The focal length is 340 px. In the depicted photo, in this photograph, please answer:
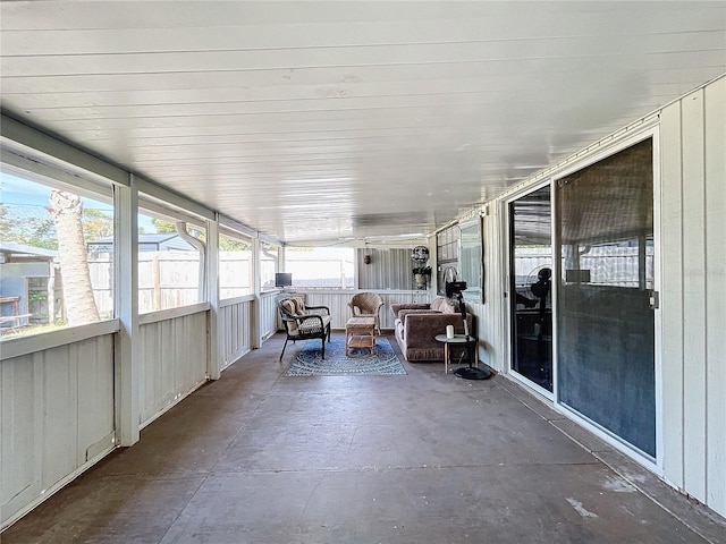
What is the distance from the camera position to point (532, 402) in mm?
3291

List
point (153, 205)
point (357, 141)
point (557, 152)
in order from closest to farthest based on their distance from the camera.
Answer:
point (357, 141)
point (557, 152)
point (153, 205)

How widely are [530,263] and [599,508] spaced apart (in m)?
2.33

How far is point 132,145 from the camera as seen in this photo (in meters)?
2.17

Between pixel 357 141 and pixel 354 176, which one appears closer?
pixel 357 141

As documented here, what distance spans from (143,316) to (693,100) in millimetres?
3893

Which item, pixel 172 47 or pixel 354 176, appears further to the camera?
pixel 354 176

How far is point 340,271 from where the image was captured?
835 cm

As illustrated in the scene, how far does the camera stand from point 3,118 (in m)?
1.70

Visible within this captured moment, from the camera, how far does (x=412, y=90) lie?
1.58m

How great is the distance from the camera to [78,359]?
2262mm

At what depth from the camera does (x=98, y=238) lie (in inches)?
96.8

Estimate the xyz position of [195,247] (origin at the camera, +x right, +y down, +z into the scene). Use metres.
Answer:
(-1.94, -0.28, 3.98)

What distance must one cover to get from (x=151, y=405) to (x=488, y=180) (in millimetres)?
3705

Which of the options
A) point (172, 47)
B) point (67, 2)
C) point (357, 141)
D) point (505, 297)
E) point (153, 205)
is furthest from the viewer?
point (505, 297)

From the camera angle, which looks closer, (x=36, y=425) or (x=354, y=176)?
(x=36, y=425)

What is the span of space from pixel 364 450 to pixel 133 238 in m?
2.37

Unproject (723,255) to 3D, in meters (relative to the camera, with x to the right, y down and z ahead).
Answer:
(1.72, -0.08, 1.64)

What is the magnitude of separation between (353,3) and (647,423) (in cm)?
274

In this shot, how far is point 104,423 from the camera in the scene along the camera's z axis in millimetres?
2475

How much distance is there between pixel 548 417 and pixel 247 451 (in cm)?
245

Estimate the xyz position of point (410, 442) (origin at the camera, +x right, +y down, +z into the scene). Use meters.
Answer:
(0.35, 1.26, 2.53)

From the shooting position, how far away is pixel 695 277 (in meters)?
1.77
